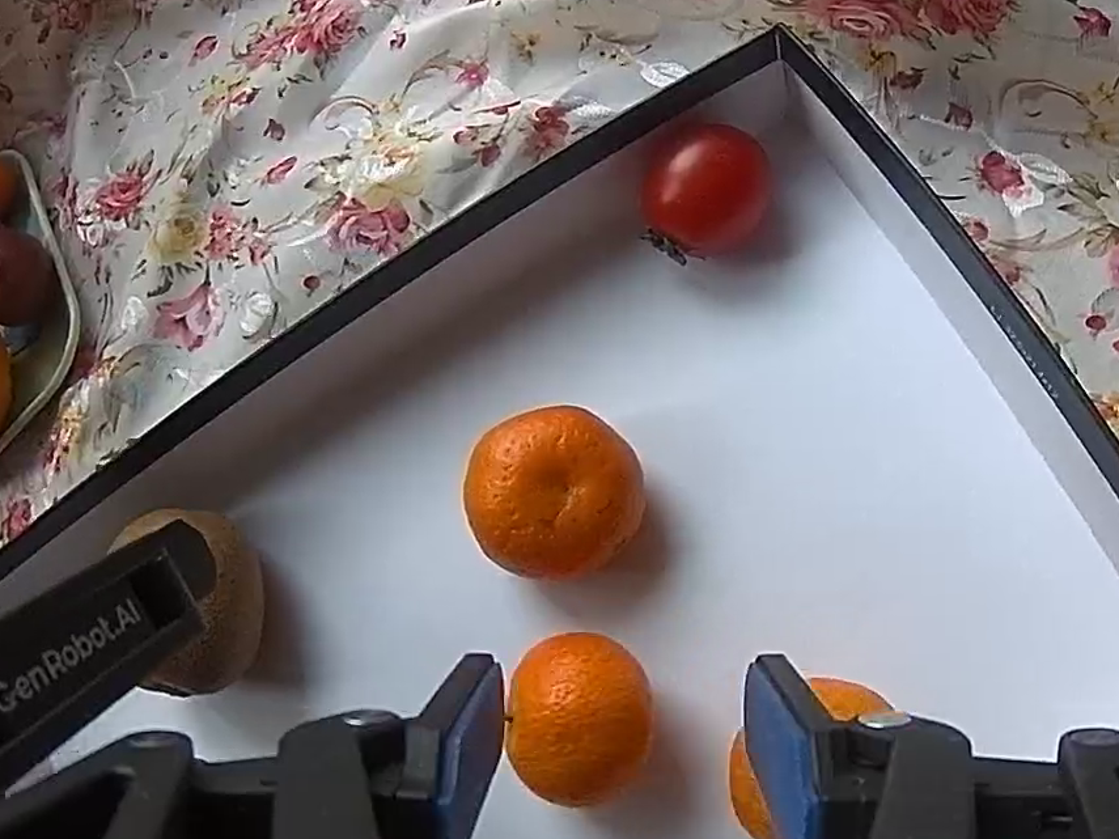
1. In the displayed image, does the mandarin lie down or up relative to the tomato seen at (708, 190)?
down
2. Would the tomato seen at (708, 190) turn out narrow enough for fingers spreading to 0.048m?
yes
